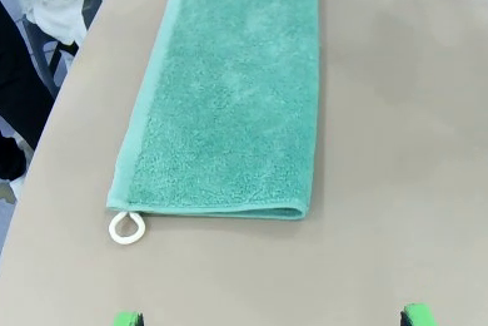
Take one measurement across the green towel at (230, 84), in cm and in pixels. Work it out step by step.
Actual span ≈ 17.7 cm
Edge pixels: (143, 80), (318, 88)
Span in pixels = √((318 − 143)² + (88 − 80)²) = 175 px
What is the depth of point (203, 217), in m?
0.372
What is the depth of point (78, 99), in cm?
44.1
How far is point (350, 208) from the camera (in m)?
0.370
